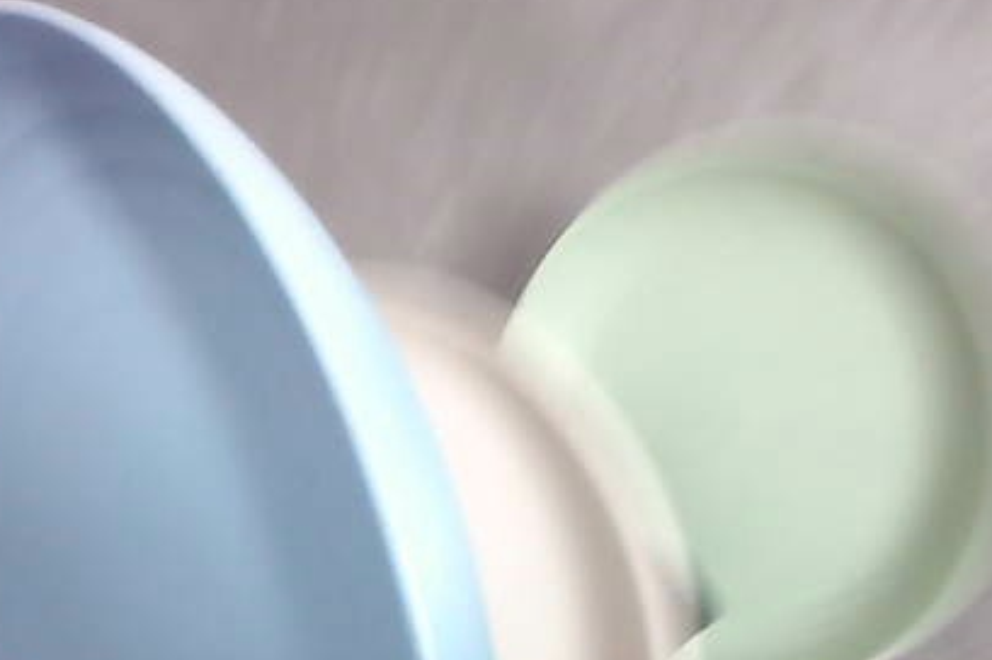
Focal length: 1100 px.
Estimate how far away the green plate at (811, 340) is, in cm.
38.0
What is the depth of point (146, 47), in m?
0.572
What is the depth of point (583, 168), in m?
0.606
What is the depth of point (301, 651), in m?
0.159
